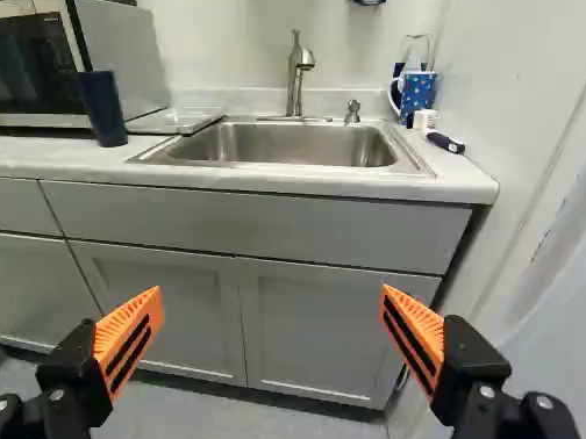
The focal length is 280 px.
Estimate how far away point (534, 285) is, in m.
0.39
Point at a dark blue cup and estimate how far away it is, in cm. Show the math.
Position in the image: (102, 107)
Edge pixels: (86, 112), (120, 104)
Apparent size = sqrt((120 - 86)^2 + (112 - 104)^2) = 35 px
Physical size ≈ 7.8 cm
Depth = focal length * physical size / apparent size = 280 * 7.8 / 35 = 62.4 cm
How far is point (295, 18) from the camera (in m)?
0.88
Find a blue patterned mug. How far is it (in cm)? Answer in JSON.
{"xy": [420, 93], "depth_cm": 77.6}
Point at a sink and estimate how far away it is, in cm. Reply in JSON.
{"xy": [287, 166], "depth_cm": 55.2}
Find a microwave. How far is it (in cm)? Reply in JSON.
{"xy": [14, 63], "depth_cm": 69.8}
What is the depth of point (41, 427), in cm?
9.8
